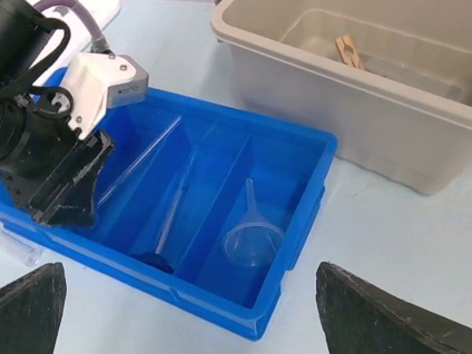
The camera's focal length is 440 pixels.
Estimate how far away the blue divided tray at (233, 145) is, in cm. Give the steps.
Real span ≈ 20.6 cm
Opposite edges: (106, 273), (186, 97)
Span in the image = √((186 − 106)² + (273 − 97)²) = 193 px
Depth = focal length × real span / span in the image = 440 × 20.6 / 193 = 47.0 cm
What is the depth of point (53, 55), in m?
0.30
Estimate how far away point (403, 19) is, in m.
0.51
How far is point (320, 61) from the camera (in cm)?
38.0
